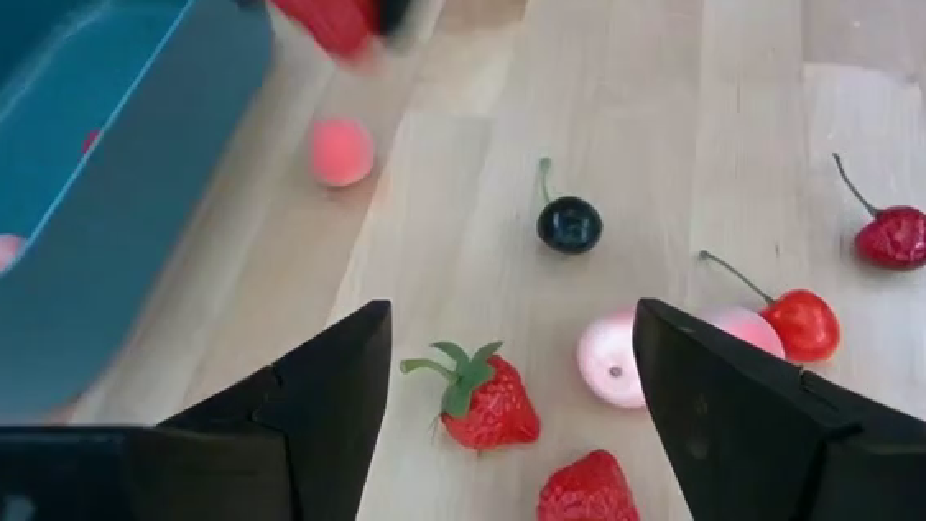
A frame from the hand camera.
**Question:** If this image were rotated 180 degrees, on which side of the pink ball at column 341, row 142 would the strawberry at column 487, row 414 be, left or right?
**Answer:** Left

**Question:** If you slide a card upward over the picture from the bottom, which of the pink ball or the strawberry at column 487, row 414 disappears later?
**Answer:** The pink ball

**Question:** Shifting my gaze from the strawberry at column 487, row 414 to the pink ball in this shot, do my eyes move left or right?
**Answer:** Left

